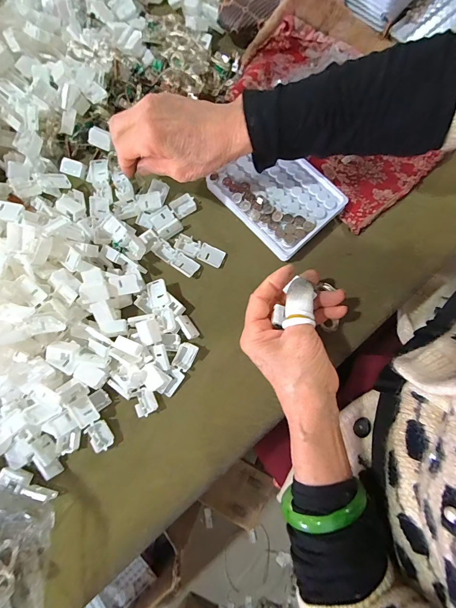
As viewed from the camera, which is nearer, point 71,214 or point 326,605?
point 326,605

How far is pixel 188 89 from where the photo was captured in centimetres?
35.2

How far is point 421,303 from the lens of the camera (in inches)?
15.83

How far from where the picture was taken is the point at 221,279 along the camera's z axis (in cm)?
33.9

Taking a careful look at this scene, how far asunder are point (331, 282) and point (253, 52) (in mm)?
311

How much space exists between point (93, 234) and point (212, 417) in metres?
0.23

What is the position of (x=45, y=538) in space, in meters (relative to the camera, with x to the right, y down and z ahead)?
(-0.169, 0.219, 0.287)

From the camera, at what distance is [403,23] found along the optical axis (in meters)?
0.38

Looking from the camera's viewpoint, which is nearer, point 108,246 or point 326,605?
point 326,605

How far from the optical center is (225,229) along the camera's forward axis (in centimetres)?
35.0

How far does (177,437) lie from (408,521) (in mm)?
213

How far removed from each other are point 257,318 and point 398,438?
6.34 inches

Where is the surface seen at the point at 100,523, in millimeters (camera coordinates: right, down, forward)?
(-121, 210, 292)

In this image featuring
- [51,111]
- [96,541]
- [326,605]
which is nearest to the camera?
[326,605]

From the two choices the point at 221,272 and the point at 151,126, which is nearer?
the point at 151,126

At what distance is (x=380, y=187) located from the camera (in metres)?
0.34

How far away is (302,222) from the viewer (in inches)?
12.53

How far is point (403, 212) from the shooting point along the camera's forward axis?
34.1cm

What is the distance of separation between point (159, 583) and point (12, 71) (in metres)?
0.96

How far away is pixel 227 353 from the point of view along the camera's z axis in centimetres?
32.0

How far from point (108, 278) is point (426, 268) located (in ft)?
1.11

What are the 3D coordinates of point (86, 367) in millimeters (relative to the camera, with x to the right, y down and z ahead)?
(-132, 60, 291)

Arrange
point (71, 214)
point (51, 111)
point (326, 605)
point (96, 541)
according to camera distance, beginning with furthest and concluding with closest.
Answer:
point (51, 111) > point (71, 214) > point (96, 541) > point (326, 605)
